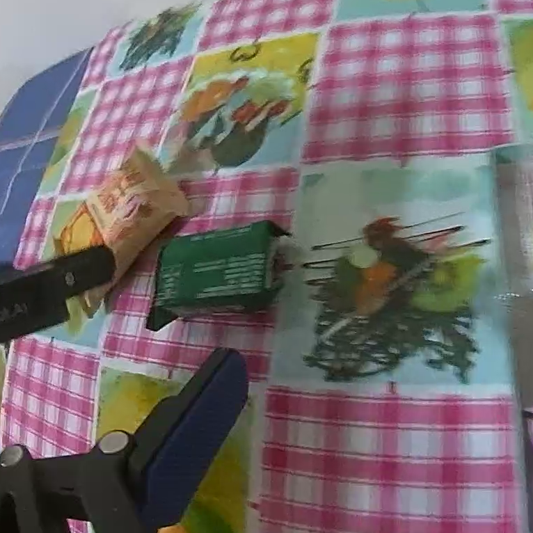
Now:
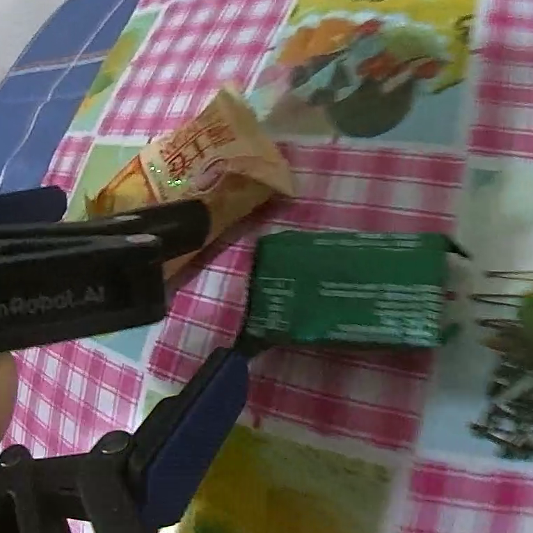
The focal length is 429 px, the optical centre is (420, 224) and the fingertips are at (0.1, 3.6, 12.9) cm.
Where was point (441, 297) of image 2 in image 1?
[264, 261]
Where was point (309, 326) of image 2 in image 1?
[187, 293]
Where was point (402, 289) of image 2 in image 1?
[239, 259]
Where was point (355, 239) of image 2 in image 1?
[214, 233]
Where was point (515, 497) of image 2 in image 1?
[340, 412]
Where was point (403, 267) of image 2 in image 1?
[240, 245]
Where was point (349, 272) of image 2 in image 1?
[209, 254]
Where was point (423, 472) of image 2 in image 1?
[274, 395]
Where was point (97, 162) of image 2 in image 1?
[60, 215]
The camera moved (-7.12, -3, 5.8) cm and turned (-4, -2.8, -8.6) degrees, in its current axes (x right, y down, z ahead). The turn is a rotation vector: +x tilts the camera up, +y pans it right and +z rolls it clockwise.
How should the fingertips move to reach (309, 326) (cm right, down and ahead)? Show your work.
In image 1: (187, 293)
Lens distortion: too large to triangulate
Depth by eye ~ 13.5 cm
Right of the camera ~ -3.6 cm
Down from the camera ~ 3.4 cm
From the fingertips = (right, down, depth) - fingertips = (-3.6, 3.4, 13.5) - (0.1, 3.6, 12.9) = (-3.7, -0.2, 0.6) cm
Between the fingers? maybe
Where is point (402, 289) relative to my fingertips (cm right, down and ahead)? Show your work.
In image 1: (239, 259)
Lens distortion: too large to triangulate
Depth by eye ~ 13.7 cm
Right of the camera = (x - centre x) * depth / focal length = (402 - 420) * 13.7 / 429 = -0.6 cm
Down from the camera = (y - centre y) * depth / focal length = (289 - 224) * 13.7 / 429 = 2.1 cm
From the fingertips = (right, down, depth) - fingertips = (-0.6, 2.1, 13.7) - (0.1, 3.6, 12.9) = (-0.7, -1.5, 0.8) cm
Between the fingers? maybe
